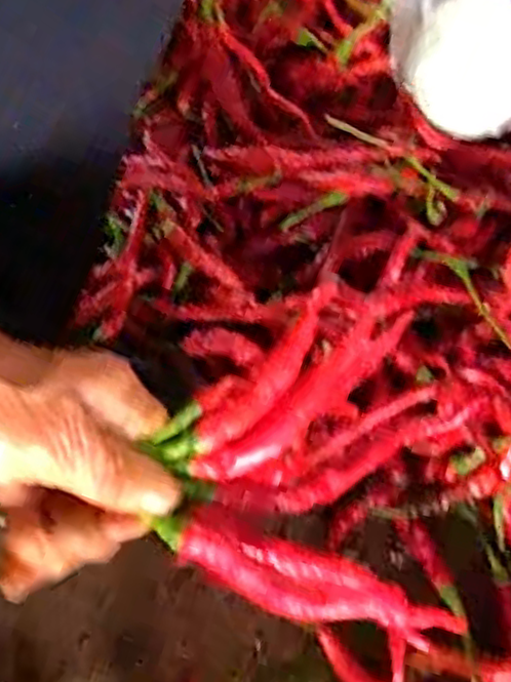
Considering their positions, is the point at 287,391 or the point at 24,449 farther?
the point at 287,391

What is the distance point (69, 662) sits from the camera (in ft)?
1.264

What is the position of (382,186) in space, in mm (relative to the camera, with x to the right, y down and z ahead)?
(84, -105, 456)

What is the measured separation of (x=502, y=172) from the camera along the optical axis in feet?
1.507

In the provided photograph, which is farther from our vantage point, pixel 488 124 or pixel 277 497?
pixel 488 124

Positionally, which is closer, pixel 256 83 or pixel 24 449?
pixel 24 449

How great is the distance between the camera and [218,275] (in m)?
0.460

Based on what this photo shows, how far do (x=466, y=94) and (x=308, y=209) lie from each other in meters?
0.137

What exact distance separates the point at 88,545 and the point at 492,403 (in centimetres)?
22.6

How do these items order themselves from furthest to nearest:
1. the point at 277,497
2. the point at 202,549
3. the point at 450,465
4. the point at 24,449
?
the point at 450,465, the point at 277,497, the point at 202,549, the point at 24,449

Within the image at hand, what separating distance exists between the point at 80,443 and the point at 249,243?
26.9 cm

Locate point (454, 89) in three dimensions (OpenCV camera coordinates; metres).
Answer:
(0.139, -0.177, 0.471)

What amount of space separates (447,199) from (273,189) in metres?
0.119

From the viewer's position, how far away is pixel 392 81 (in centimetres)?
49.6

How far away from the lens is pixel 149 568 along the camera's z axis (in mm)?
405

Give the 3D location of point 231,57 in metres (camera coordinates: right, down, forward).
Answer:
(-0.019, -0.224, 0.524)

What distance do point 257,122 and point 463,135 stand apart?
152 millimetres

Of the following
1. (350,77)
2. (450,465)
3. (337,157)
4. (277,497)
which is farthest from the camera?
(350,77)

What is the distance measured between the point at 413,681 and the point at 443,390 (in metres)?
0.148

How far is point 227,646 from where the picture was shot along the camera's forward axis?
0.391 meters

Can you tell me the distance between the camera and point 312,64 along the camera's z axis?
526mm

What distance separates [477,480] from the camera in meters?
0.383

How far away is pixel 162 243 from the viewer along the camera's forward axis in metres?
0.451
